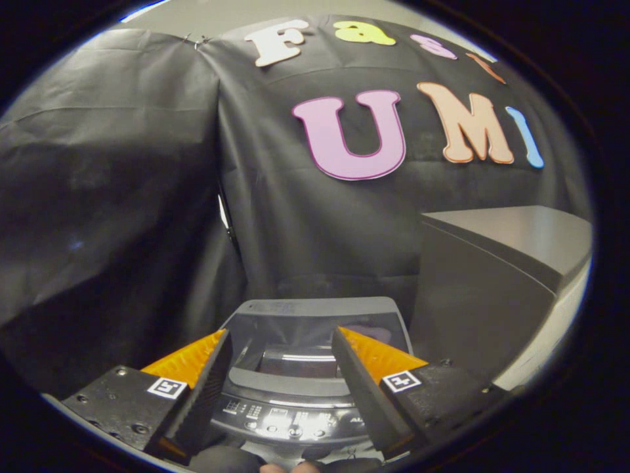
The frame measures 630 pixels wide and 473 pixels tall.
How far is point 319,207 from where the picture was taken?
0.968ft

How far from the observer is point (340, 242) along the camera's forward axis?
0.307 metres

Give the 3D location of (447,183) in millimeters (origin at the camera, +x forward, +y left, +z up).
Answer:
(267, -199, 90)

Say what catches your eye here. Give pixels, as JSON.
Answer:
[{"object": "washing machine", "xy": [291, 374]}, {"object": "cabinet", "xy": [489, 288]}]

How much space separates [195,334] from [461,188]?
509 mm

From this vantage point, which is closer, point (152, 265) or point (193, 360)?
point (193, 360)

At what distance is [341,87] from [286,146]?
0.454 ft

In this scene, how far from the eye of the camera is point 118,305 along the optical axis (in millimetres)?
197

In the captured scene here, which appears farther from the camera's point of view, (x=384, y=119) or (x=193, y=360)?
(x=384, y=119)

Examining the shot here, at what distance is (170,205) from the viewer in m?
0.271

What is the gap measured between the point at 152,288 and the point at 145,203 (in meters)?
0.153

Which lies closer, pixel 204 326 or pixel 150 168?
pixel 150 168

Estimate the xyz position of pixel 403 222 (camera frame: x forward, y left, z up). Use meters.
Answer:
(0.293, -0.128, 0.024)

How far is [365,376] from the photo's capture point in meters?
0.077

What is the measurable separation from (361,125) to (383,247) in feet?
0.666

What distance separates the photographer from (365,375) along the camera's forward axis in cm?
7.7

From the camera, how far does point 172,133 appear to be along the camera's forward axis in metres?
0.238

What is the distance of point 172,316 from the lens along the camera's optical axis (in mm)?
272
